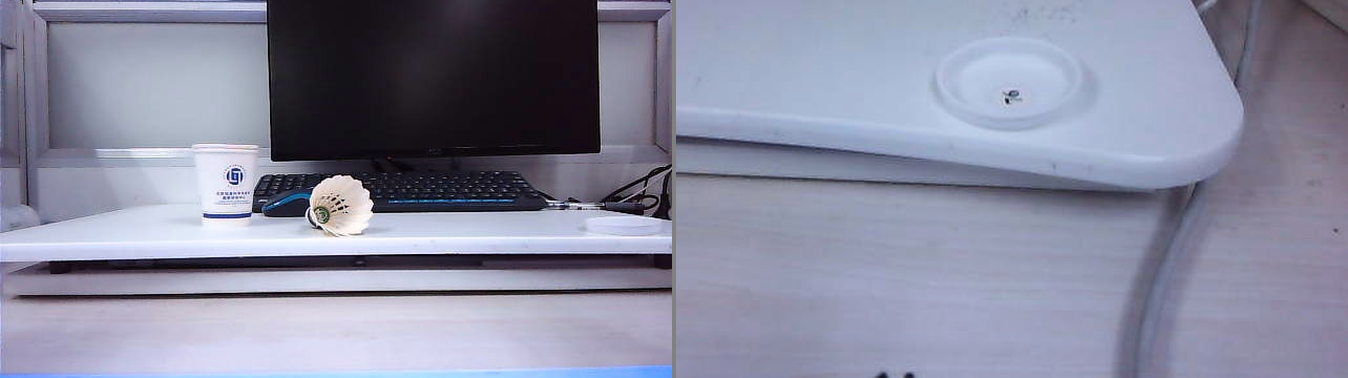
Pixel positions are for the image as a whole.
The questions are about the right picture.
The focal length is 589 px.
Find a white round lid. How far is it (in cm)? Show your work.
Pixel: (1010, 82)
Edge pixels: (935, 84), (1084, 84)
Span in the image = 1084 - 935 = 149 px
Actual span ≈ 6.9 cm
Distance = focal length · actual span / span in the image = 589 · 6.9 / 149 = 27.3 cm
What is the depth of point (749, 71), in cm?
29.9
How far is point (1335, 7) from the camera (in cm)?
44.4
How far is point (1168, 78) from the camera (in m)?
0.294
